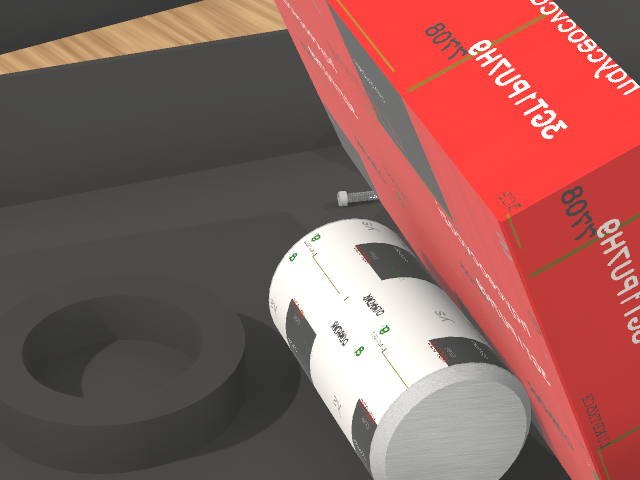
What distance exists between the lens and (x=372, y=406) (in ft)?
1.834

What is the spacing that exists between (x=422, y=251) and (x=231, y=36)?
366 millimetres

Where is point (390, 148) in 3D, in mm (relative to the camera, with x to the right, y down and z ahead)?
(26, -34, 571)

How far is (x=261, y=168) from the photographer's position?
824 mm

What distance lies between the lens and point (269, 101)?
0.817m

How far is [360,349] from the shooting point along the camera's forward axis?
578 millimetres

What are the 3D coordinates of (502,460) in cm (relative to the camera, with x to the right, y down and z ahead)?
(6.9, 8.4, 57.8)

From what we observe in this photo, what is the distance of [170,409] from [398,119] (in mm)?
167

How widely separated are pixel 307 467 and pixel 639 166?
0.761 feet

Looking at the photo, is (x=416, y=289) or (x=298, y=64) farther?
(x=298, y=64)

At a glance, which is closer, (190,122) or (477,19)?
(477,19)

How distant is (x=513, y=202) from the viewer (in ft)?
1.385

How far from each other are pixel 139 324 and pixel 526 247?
11.38 inches

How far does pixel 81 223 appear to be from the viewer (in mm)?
775

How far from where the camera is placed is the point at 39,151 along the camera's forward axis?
2.566 feet

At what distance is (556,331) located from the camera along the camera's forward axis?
0.454m

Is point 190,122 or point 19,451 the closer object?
point 19,451
